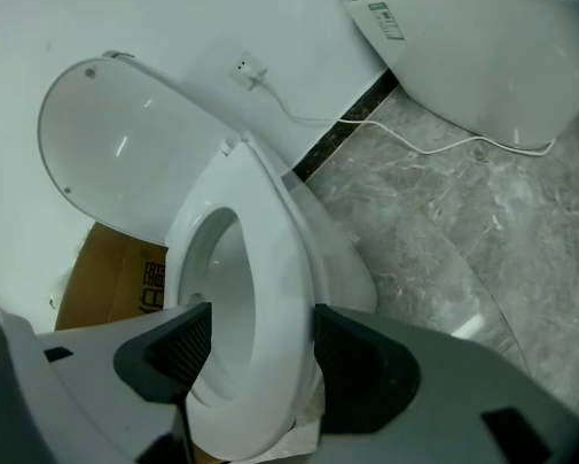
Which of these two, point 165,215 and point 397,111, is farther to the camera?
point 397,111

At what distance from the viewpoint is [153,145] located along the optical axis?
9.61 inches

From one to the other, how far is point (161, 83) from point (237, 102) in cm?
31.7

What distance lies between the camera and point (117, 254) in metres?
0.37

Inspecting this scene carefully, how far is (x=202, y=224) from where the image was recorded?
32.7 centimetres

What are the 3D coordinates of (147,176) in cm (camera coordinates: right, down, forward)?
(-29.7, -11.7, 28.0)

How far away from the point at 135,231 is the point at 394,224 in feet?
2.38

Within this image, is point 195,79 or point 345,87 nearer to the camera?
point 195,79

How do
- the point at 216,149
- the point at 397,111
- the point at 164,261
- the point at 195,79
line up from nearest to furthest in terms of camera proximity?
the point at 216,149, the point at 195,79, the point at 164,261, the point at 397,111

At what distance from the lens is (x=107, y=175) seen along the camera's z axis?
9.37 inches

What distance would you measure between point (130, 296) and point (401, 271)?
740 mm

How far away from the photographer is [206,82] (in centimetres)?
36.6

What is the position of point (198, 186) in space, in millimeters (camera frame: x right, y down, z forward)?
(-191, -97, 328)

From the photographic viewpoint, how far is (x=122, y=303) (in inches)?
12.39

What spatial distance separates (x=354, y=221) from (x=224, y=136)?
0.47 meters

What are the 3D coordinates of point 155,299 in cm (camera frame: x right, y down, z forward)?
(-38.0, 20.4, 39.6)

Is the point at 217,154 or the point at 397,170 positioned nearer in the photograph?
the point at 217,154

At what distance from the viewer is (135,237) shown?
1.193ft

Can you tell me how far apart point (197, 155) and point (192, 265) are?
24.8 centimetres

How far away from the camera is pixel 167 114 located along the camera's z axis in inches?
8.60

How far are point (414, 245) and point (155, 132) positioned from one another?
654 millimetres

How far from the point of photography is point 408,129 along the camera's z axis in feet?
1.67

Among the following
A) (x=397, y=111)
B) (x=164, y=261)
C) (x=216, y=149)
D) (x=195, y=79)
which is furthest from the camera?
(x=397, y=111)
